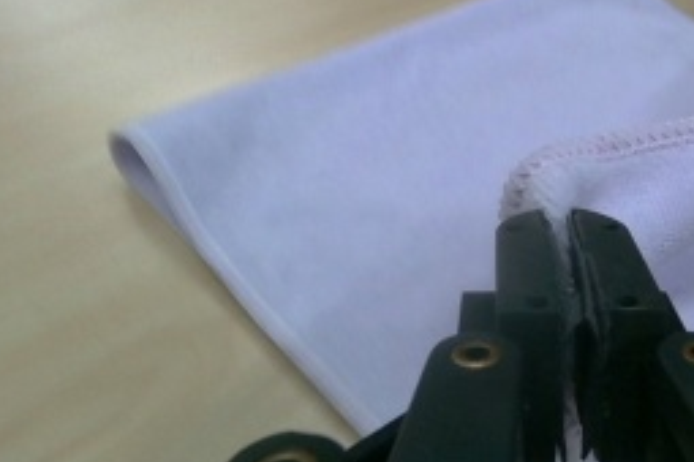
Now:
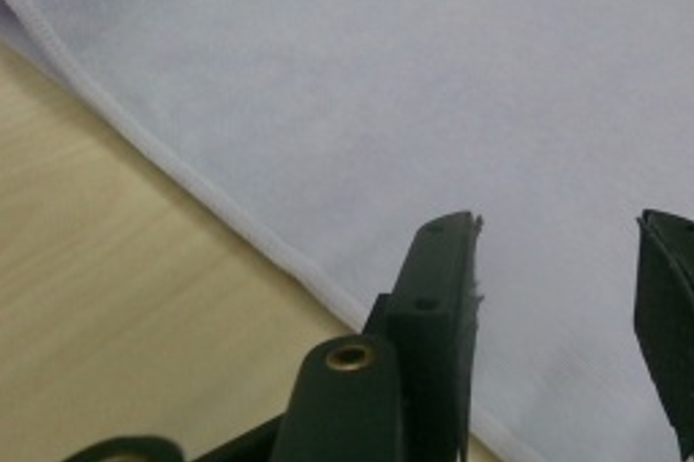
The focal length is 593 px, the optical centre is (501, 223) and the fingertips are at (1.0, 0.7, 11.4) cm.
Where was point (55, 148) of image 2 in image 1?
[176, 302]
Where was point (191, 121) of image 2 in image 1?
[299, 284]
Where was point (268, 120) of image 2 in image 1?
[369, 285]
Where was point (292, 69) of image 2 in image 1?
[392, 227]
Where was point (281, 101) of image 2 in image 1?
[382, 264]
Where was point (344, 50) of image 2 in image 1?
[440, 208]
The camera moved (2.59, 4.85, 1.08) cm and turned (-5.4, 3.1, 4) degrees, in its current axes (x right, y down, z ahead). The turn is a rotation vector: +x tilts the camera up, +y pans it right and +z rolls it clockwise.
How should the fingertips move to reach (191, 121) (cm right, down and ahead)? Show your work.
In image 1: (299, 284)
Lens distortion: small
Corrected for the turn = (299, 284) rotated by (5.4, -3.1, -4) degrees = (267, 244)
Shift in y = 244 - 121 = 123 px
Pixels from centre = 244 - 223 = 21 px
Depth = (focal length * move down - pixels from centre * move ahead) / shift = (593 * 4.85 - 21 * 1.08) / 123 = (2876.05 - 22.68) / 123 = 2853.37 / 123 = 23.2 cm
Right of the camera ≈ -12.2 cm
Down from the camera ≈ -4.1 cm
From the fingertips = (right, down, depth) - fingertips = (-12.2, -4.1, 23.2) - (1.0, 0.7, 11.4) = (-13.2, -4.8, 11.8) cm
Between the fingers? no
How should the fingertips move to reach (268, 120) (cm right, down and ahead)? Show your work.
In image 1: (369, 285)
Lens distortion: small
Corrected for the turn = (369, 285) rotated by (5.4, -3.1, -4) degrees = (339, 240)
Shift in y = 240 - 120 = 120 px
Pixels from centre = 240 - 223 = 17 px
Depth = (focal length * move down - pixels from centre * move ahead) / shift = (593 * 4.85 - 17 * 1.08) / 120 = (2876.05 - 18.36) / 120 = 2857.69 / 120 = 23.8 cm
Right of the camera = (x - centre x) * depth / focal length = (268 - 501) * 23.8 / 593 = -9.4 cm
Down from the camera = (y - centre y) * depth / focal length = (120 - 223) * 23.8 / 593 = -4.1 cm
From the fingertips = (right, down, depth) - fingertips = (-9.4, -4.1, 23.8) - (1.0, 0.7, 11.4) = (-10.4, -4.8, 12.4) cm
Between the fingers? no
